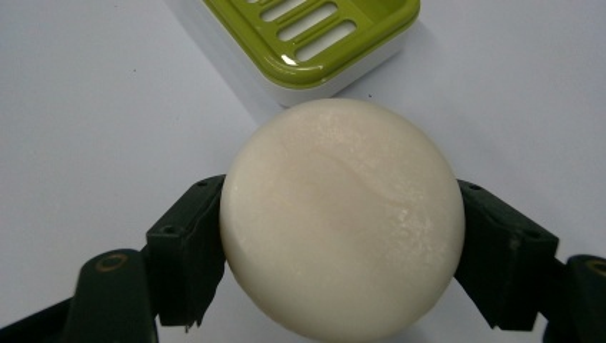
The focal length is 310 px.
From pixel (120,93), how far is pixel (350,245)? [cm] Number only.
17.0
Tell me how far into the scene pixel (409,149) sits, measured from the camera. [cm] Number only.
7.6
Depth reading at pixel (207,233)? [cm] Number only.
7.4
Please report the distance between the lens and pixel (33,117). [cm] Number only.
17.5
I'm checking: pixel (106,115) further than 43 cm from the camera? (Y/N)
N
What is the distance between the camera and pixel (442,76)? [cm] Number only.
17.9
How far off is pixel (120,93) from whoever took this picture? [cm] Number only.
17.8
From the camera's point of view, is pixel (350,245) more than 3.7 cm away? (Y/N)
Y
